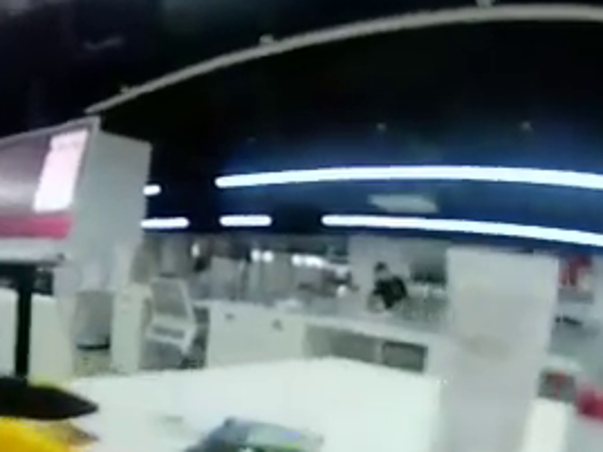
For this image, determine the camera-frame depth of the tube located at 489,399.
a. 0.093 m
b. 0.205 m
b
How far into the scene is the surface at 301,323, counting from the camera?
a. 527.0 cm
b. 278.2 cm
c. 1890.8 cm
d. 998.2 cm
b
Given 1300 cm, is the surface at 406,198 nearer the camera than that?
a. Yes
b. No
a
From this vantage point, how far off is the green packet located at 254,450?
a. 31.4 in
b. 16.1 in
b
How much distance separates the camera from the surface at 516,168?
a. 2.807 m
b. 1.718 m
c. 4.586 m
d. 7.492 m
c
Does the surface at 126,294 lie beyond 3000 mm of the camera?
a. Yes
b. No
a
